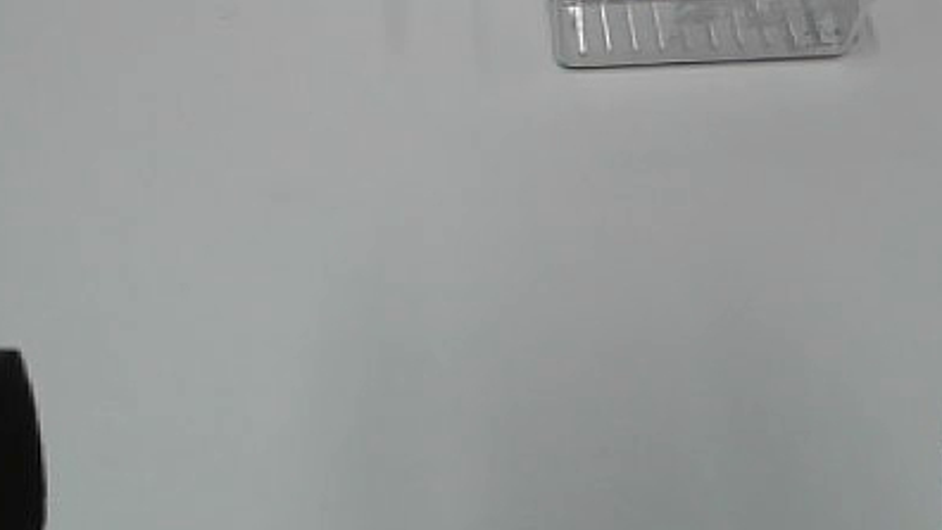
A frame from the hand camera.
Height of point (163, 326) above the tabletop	0 millimeters
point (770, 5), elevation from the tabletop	29 millimeters
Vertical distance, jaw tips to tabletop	236 millimeters
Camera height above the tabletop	349 millimeters
